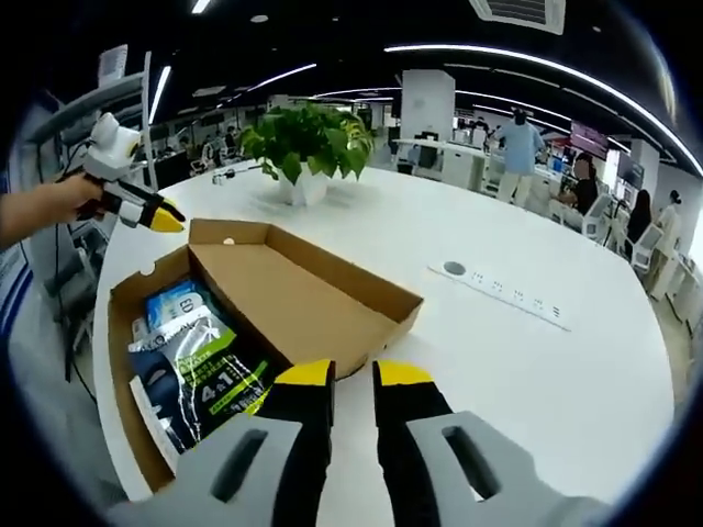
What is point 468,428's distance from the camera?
47 millimetres

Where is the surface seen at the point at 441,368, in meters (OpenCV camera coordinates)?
(0.099, 0.122, 0.227)

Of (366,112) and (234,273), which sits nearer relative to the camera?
(234,273)

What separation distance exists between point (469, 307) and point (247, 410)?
304 millimetres

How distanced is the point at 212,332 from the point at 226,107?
6.972 meters

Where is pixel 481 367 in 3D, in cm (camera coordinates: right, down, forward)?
(15.1, 12.6, 22.0)

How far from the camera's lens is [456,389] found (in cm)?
20.2

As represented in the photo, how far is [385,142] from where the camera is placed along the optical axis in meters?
4.752

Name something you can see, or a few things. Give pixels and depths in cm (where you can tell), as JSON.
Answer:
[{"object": "open brown shoe box", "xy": [115, 329]}, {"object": "flat power strip", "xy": [501, 291], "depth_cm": 32.7}, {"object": "table", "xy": [528, 384], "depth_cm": 18.5}, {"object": "potted green plant", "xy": [307, 142], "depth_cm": 50.2}, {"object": "blue pack", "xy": [176, 302], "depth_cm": 25.1}]

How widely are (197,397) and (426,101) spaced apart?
5.950 metres

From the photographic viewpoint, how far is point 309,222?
539mm

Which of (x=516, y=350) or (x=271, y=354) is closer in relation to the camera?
(x=271, y=354)

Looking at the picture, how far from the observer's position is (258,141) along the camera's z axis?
19.76 inches

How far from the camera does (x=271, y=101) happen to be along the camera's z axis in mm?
5062

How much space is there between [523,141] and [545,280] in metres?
2.304

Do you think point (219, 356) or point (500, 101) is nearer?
point (219, 356)

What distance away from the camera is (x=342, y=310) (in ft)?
0.858

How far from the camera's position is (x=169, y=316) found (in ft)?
0.742
